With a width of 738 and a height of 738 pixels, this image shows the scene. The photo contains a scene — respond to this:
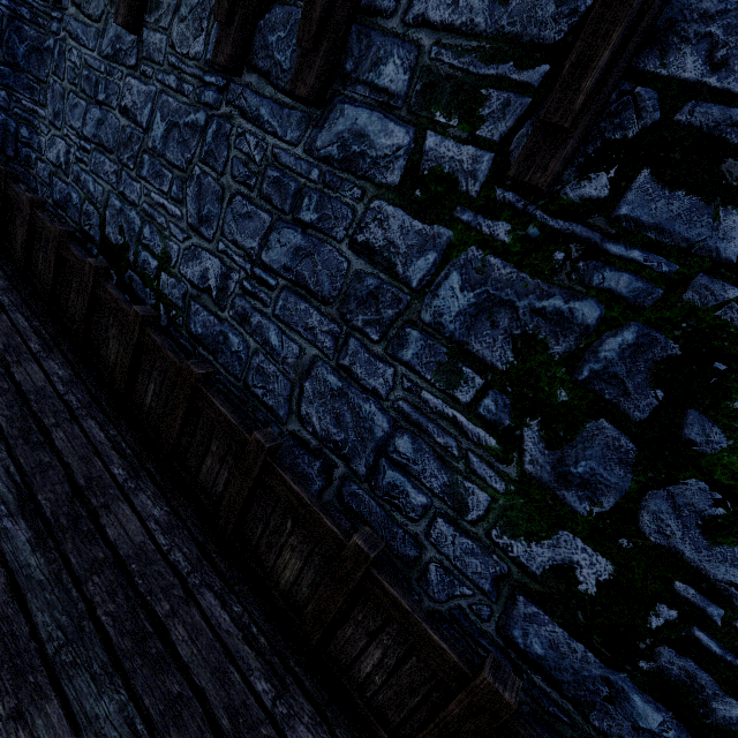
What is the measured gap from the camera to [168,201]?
362 cm

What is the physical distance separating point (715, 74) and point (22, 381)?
17.2 feet

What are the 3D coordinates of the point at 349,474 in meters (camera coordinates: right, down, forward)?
(-0.14, 0.77, 2.68)

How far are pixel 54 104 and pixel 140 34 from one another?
2.15 metres

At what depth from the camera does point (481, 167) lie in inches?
80.2

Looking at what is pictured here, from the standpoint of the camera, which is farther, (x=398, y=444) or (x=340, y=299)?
(x=340, y=299)

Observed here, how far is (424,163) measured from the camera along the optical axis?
221cm

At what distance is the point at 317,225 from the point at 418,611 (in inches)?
101

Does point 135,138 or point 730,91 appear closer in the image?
point 730,91

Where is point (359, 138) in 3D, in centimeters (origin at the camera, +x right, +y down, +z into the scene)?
(-6, -152, 243)

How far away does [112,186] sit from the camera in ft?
13.7

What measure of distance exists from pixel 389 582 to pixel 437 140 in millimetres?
2625

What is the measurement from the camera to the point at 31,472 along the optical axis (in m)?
2.79

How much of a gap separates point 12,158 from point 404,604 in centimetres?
777

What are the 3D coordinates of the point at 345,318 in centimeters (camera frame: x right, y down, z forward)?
(-17, -35, 260)

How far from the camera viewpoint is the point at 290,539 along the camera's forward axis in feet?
8.64

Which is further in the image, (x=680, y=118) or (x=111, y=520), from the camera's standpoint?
(x=111, y=520)

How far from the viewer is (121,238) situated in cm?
415

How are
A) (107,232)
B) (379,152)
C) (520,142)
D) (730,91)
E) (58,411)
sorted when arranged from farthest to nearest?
(107,232) → (58,411) → (379,152) → (520,142) → (730,91)

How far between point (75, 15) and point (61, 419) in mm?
4751

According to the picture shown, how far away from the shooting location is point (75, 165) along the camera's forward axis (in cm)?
461

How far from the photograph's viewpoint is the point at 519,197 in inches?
76.6

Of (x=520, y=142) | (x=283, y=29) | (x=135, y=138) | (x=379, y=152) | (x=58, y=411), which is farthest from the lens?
(x=135, y=138)
